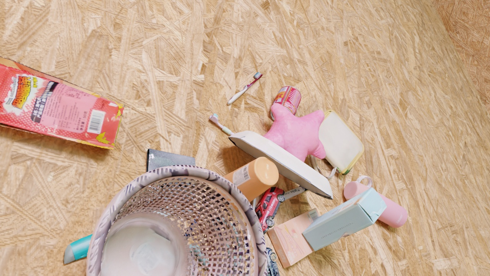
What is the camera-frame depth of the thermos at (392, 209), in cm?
97.1
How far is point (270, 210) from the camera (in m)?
0.72
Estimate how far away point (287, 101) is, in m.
0.91
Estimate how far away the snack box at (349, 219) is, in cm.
73.2
